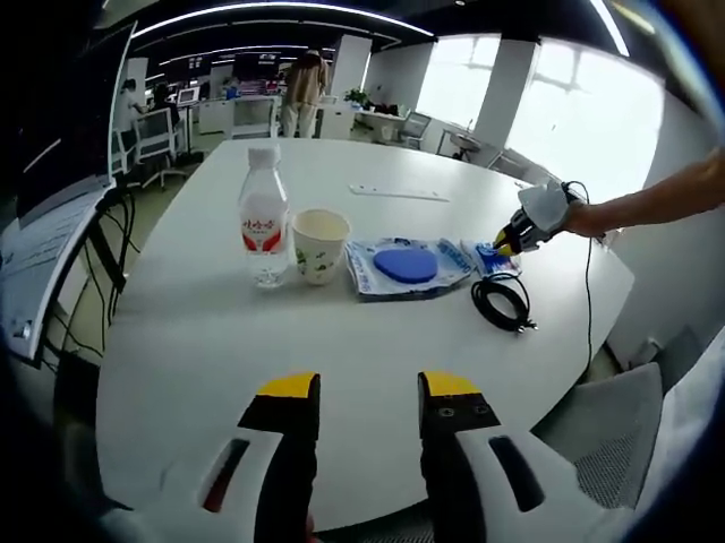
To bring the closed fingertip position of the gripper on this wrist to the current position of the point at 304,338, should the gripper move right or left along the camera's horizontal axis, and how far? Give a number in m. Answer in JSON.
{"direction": "left", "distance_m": 0.070}

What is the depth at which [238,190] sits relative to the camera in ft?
1.55

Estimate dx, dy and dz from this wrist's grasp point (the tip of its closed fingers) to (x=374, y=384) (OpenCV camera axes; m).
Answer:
(0.007, 0.067, 0.103)

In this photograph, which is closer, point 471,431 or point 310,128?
point 471,431

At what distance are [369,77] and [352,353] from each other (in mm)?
6895

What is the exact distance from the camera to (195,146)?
3016 mm

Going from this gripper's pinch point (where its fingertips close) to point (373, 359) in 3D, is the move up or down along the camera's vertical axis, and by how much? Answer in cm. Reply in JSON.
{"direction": "down", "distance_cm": 4.7}

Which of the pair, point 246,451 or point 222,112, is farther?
point 222,112

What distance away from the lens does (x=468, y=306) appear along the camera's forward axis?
343 millimetres

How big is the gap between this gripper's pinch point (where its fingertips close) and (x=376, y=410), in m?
0.12

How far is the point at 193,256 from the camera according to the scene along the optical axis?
0.978ft

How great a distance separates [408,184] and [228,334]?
0.62 metres

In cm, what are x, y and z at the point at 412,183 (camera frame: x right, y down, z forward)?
(13.2, -26.5, 69.6)

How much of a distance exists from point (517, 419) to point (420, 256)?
29.1cm

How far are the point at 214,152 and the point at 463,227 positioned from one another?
34.71 inches

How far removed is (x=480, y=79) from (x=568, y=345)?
3.87m

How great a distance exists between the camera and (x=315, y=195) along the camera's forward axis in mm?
511

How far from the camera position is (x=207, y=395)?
0.17m

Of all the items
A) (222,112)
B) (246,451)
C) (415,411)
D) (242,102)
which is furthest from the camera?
(222,112)

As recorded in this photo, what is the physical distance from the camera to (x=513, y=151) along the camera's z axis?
223.7 cm

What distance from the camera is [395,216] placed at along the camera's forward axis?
1.659 feet

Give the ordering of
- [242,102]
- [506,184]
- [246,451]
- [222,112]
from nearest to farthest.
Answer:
[246,451], [506,184], [242,102], [222,112]

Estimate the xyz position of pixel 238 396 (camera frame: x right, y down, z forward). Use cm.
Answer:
(-12.7, 12.2, 18.2)

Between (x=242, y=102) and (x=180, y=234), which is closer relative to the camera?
(x=180, y=234)

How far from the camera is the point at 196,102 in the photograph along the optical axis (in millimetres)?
2360

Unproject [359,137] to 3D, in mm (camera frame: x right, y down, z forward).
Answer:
(-208, -2698, 4347)

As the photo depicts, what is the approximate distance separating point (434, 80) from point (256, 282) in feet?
15.70
